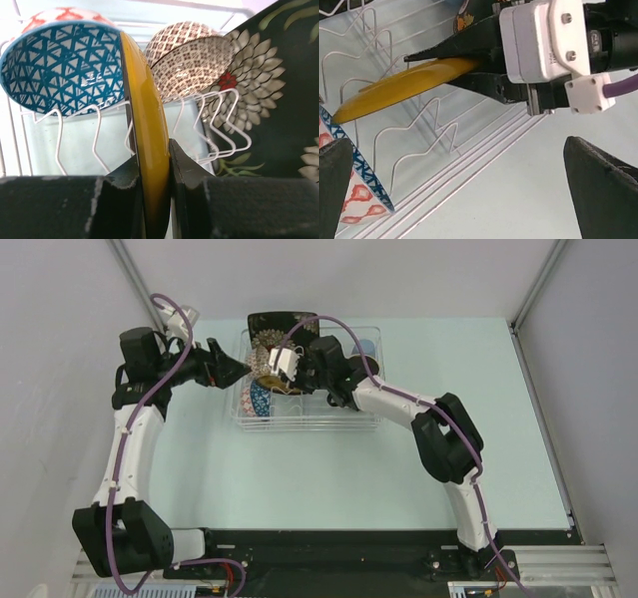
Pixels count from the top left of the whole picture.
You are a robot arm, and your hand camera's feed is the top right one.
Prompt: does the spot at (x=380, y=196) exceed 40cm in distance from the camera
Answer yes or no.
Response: No.

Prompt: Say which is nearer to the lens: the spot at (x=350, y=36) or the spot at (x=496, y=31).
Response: The spot at (x=496, y=31).

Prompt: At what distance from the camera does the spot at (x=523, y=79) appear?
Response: Around 20.7cm.

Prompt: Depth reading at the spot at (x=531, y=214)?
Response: Around 48.2cm.

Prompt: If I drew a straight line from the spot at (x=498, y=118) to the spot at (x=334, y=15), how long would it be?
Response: Around 25.1cm.

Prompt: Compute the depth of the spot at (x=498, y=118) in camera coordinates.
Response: Around 50.6cm.

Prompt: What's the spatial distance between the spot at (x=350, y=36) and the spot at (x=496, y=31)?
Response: Around 26.4cm.

